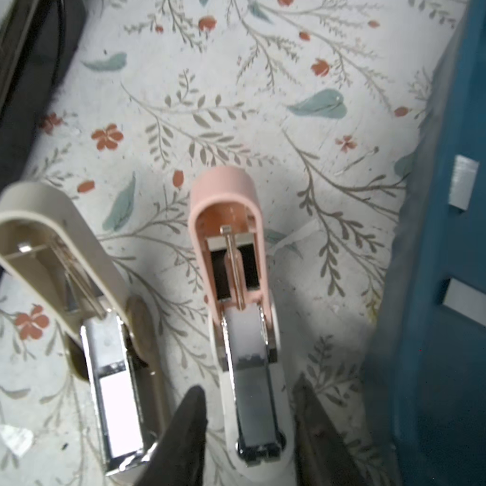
Which sideways nudge to the pink stapler at (231, 241) is the risky one with the cream stapler at (61, 251) nearby, right or left from the camera's view?
A. right B. left
Answer:
B.
Within the frame, could more equal-width items be lined up side by side to the left of the blue tray at (417, 291) than to its right?
A. yes B. no
Answer:
A.
Looking at this photo's reflection in a mirror, which side of the picture is the cream stapler at (61, 251) on, left or right?
A. left B. right
Answer:
B.
